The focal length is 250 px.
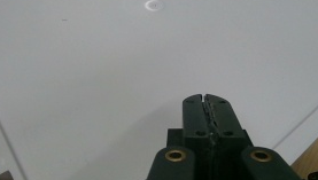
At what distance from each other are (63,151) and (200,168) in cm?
6.0

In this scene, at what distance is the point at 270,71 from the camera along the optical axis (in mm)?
138

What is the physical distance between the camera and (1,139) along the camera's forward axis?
0.10 metres

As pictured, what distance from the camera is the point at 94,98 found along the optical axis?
123mm

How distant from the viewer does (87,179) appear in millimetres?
98

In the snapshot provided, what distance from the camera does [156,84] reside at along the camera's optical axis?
0.427 feet

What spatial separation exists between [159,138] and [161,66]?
1.76 inches

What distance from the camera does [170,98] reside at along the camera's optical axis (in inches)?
4.91

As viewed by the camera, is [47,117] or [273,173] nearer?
[273,173]

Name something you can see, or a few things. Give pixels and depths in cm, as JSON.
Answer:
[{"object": "flat lid", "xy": [107, 50], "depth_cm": 14.5}]

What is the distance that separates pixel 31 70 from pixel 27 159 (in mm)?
51

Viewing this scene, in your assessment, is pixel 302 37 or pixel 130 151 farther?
pixel 302 37

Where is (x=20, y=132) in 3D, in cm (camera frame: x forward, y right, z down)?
(11.0, -5.9, 1.8)

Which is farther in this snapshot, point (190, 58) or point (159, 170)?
point (190, 58)

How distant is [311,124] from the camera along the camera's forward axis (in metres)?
0.12

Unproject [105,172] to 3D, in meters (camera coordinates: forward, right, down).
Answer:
(0.100, -0.021, 0.033)

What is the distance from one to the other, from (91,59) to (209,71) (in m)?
0.07

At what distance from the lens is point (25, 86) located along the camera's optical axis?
4.99 inches
